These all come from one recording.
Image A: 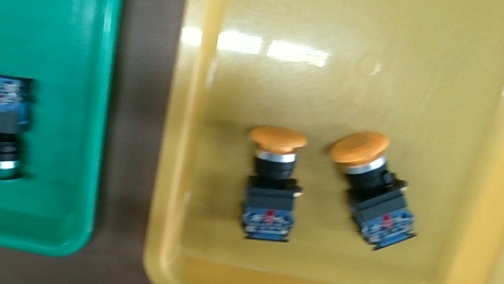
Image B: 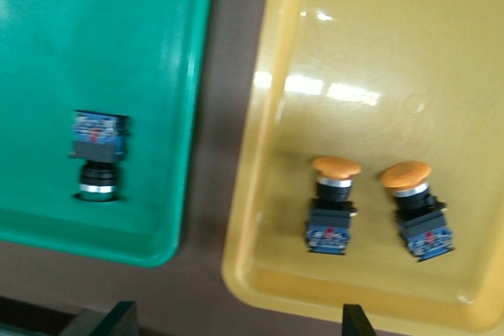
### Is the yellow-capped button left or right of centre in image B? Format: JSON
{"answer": "right"}

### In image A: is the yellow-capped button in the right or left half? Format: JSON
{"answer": "right"}

